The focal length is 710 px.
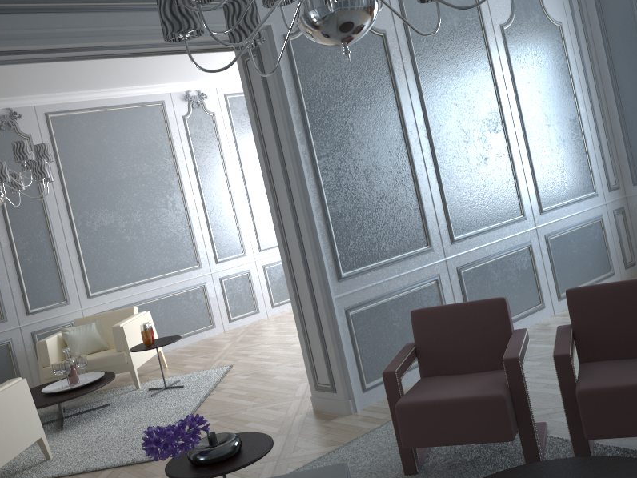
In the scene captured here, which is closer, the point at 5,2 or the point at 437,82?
the point at 5,2

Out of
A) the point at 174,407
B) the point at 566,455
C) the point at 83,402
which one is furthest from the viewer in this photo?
the point at 83,402

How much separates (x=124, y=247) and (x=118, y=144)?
3.47 ft

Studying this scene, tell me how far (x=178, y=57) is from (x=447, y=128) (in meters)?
2.84

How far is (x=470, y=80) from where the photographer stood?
497 centimetres

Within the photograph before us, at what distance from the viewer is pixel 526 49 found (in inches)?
213

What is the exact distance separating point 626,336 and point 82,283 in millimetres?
5236

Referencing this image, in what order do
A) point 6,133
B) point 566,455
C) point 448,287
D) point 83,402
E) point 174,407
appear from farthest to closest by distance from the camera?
point 6,133, point 83,402, point 174,407, point 448,287, point 566,455

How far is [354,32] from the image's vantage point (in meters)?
1.92

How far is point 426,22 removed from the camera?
4744 millimetres

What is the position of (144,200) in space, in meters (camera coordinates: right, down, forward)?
(-1.80, -0.40, 7.29)

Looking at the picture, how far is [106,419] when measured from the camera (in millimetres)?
5064

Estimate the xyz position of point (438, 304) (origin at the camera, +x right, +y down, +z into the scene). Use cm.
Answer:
(76, 42, 457)

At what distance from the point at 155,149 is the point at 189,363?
2337 mm

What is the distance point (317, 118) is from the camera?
4.09 metres

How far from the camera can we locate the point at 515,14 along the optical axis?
537 centimetres

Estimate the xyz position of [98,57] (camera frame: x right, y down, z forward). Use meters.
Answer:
(-1.11, -0.92, 3.54)

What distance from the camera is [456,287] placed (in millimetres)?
4692

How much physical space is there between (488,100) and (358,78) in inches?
48.5

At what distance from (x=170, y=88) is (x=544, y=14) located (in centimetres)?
391

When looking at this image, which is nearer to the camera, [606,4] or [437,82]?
[437,82]

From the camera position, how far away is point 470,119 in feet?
16.2

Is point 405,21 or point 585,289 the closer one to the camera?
point 405,21
